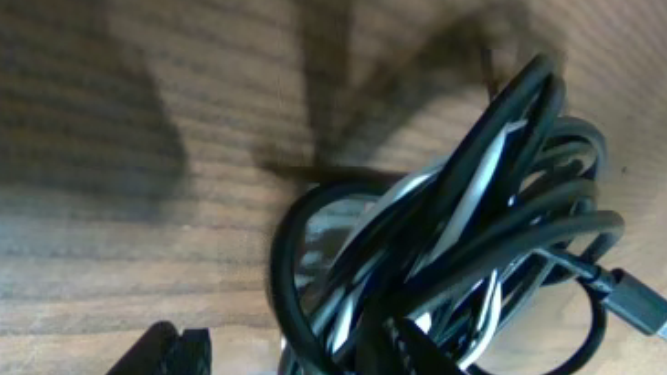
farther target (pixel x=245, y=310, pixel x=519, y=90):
pixel x=245, y=310
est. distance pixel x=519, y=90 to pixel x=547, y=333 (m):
0.320
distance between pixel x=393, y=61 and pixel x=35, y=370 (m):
0.094
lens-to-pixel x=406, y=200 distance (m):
0.125
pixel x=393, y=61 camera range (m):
0.123
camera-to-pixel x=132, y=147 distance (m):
0.093
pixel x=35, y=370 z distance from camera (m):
0.113
